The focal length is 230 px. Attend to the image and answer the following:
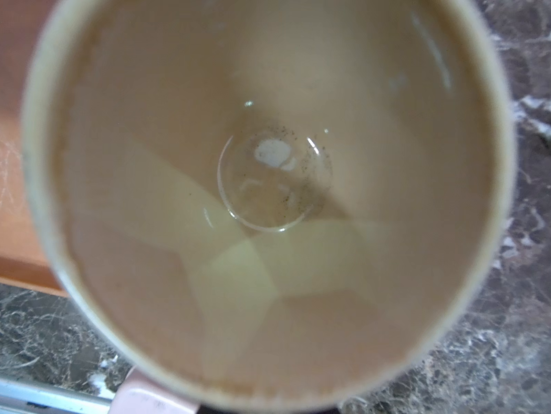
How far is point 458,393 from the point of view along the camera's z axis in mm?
154

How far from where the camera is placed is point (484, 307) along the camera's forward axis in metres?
0.15

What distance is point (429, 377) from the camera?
0.15 metres

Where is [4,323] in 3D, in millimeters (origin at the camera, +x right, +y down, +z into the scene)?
(-170, 68, 137)

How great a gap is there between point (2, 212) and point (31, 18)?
0.10 metres

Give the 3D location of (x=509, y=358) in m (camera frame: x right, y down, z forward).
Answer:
(0.146, 0.088, 0.152)

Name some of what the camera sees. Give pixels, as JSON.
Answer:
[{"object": "beige cup", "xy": [259, 179]}]

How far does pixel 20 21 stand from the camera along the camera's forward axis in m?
0.11

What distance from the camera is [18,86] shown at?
0.12 metres

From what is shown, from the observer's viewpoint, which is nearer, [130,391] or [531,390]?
[130,391]

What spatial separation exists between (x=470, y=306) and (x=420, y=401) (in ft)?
0.21

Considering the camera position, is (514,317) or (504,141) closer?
(504,141)

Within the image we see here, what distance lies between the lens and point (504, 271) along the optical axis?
0.14 metres

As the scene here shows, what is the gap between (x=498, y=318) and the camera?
0.15 metres

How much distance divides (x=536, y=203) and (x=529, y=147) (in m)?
0.03

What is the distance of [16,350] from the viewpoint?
139mm

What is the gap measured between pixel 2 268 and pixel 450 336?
0.879 ft

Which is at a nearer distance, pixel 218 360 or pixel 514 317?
pixel 218 360
